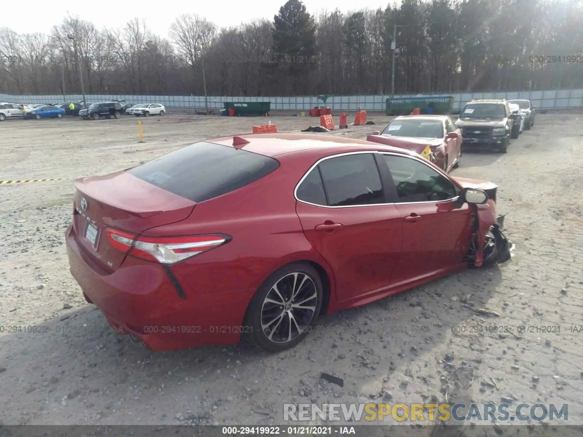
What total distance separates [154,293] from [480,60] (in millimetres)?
66514

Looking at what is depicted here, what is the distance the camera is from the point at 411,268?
4.07 meters

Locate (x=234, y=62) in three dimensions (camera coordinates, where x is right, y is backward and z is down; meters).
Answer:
(-10.80, -77.75, -29.47)

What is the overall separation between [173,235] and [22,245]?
13.8 ft

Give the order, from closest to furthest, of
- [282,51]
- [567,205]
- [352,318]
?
[352,318] → [567,205] → [282,51]

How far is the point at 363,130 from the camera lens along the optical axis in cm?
2580

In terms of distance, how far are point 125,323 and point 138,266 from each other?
410 millimetres

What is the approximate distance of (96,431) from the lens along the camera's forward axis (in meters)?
2.56

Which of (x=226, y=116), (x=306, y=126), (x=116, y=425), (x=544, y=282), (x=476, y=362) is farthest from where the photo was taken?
(x=226, y=116)

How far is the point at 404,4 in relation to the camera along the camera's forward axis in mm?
61438

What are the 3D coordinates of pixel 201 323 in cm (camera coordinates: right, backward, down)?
(-62, -286, 73)

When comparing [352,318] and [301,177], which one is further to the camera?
[352,318]

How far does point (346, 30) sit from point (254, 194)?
245 feet

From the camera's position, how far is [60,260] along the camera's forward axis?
202 inches

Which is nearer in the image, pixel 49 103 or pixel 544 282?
pixel 544 282

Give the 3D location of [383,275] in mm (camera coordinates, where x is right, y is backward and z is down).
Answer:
(850, -3826, 529)

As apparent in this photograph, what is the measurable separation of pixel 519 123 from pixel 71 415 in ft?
68.5

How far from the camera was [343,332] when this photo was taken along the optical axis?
3670 mm

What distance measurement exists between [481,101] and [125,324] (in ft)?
55.2

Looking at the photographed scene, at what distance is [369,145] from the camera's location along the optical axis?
395 centimetres

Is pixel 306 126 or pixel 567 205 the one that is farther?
pixel 306 126

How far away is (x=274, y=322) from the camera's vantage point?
3.20 m

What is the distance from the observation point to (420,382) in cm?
306
